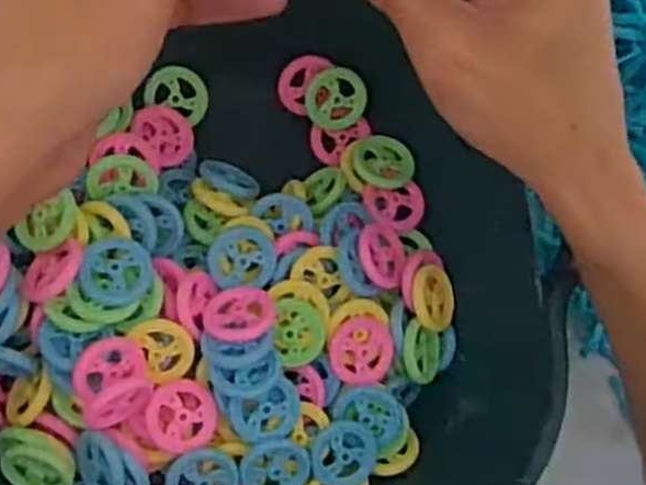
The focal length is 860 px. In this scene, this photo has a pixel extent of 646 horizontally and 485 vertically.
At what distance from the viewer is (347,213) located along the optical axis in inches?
15.51

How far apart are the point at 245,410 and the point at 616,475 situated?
213mm

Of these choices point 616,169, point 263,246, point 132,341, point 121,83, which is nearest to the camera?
point 121,83

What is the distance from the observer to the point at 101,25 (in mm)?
240

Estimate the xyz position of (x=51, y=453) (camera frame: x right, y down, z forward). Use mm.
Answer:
(-108, 84, 334)

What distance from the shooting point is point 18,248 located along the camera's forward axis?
346mm

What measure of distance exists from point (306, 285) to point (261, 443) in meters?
0.070

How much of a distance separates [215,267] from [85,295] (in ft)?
0.188

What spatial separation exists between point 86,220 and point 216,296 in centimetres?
6.2

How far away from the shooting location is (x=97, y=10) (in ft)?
0.779

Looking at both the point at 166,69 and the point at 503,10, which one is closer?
the point at 503,10

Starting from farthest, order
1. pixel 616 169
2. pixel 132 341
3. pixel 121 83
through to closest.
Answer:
pixel 132 341
pixel 616 169
pixel 121 83

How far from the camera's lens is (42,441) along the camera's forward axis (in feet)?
1.096

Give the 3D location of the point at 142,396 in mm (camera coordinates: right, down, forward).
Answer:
(-73, 62, 339)

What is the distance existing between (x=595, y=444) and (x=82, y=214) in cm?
28.6

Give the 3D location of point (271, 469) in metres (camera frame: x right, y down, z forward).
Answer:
(-0.022, 0.095, 0.356)

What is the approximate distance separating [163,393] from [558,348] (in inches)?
6.21

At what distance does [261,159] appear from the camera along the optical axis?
45.1cm

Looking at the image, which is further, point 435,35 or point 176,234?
point 176,234

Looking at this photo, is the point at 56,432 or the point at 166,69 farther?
the point at 166,69

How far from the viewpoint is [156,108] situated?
39.3cm

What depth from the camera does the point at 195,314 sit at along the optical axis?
13.90 inches

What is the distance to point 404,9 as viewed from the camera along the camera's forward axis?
275mm
